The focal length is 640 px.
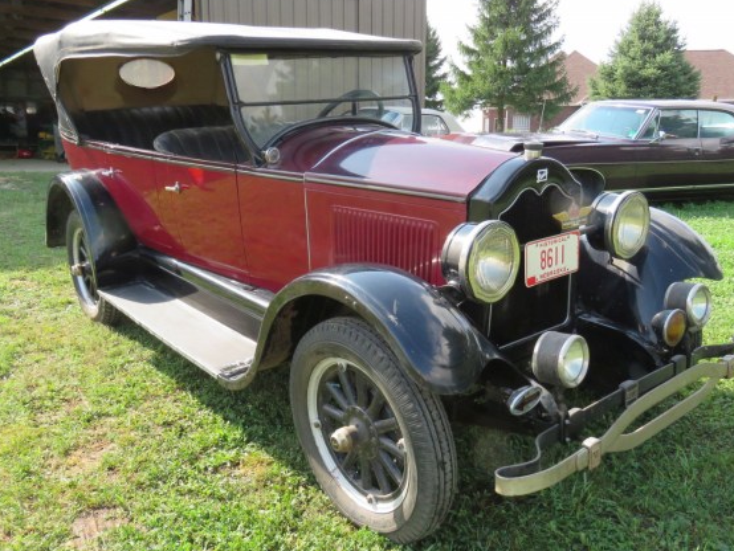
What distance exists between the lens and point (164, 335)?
335 cm

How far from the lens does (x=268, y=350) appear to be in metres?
2.77

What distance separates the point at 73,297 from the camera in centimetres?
517

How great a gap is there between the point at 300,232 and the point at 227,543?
4.70ft

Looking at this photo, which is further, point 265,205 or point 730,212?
point 730,212

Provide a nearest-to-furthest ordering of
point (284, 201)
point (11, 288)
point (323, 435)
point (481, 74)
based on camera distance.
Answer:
1. point (323, 435)
2. point (284, 201)
3. point (11, 288)
4. point (481, 74)

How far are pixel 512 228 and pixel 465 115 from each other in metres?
32.4

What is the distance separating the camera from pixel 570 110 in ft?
124

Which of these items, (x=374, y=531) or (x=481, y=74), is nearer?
(x=374, y=531)

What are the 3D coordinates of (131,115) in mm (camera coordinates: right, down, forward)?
(-1797, -1219, 4949)

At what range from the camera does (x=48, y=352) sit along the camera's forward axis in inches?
162

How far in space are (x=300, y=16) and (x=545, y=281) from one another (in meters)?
10.1

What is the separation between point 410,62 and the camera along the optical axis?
3.82m

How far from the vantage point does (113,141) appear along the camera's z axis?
493 cm

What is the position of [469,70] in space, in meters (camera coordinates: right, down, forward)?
(5.32, -10.59, 33.28)

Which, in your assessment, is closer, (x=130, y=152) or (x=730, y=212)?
(x=130, y=152)

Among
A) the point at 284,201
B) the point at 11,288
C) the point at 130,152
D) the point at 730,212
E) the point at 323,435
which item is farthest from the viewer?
the point at 730,212

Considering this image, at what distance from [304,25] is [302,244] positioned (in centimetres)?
933

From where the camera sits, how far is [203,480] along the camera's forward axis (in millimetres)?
2786

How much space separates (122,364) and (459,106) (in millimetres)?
30940

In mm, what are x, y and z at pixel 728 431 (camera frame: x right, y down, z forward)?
(1741, 751, 3055)

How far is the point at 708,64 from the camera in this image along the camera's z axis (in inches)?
1527

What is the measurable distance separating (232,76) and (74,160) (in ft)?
8.11
